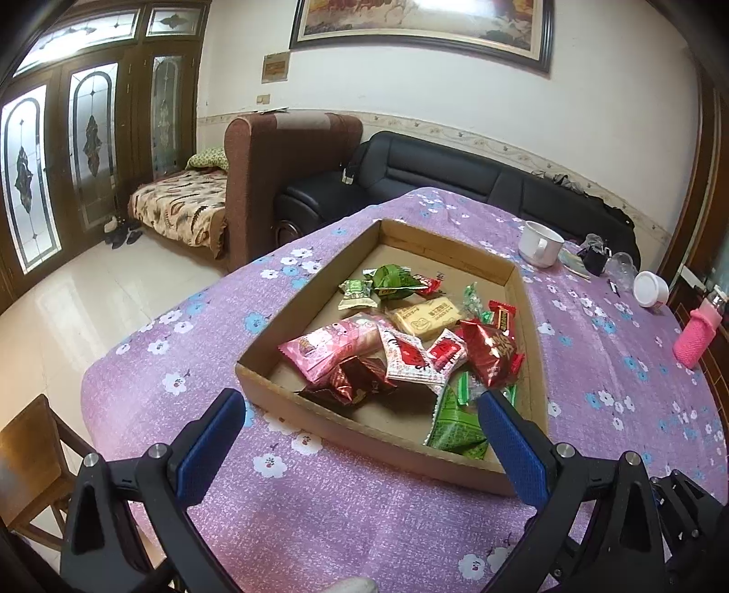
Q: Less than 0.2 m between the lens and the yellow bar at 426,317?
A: no
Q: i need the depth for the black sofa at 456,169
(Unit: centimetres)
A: about 136.2 cm
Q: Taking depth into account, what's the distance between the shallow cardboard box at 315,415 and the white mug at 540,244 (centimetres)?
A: about 43.9 cm
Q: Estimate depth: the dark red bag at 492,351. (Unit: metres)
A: about 0.193 m
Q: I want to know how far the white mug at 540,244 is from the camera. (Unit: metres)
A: about 0.392 m
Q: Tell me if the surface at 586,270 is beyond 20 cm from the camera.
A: yes
